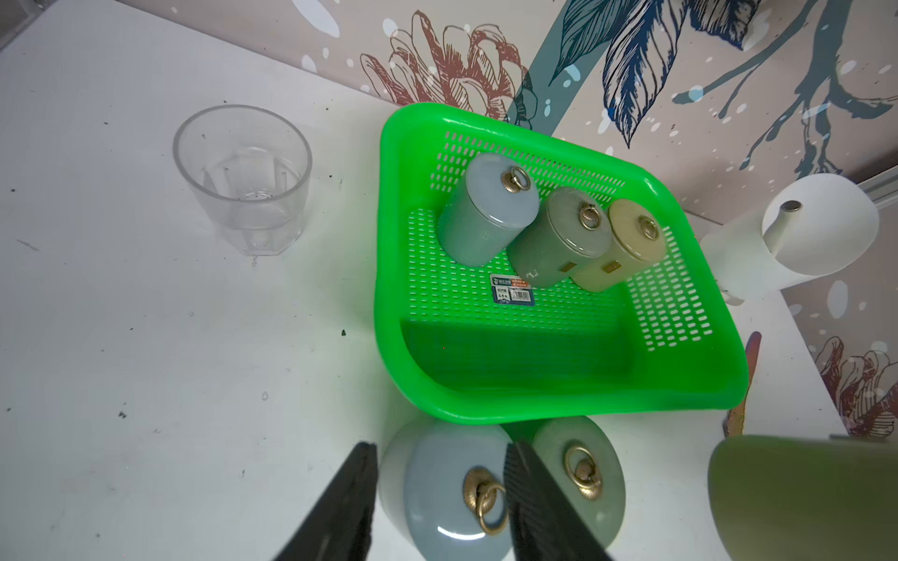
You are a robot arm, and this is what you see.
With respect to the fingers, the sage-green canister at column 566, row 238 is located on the right.
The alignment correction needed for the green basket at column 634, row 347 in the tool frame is 23 cm right and 16 cm down.
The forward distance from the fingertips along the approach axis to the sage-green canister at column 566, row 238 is 21 cm.
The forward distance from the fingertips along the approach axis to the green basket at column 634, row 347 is 24 cm.
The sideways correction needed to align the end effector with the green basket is 23 cm right.
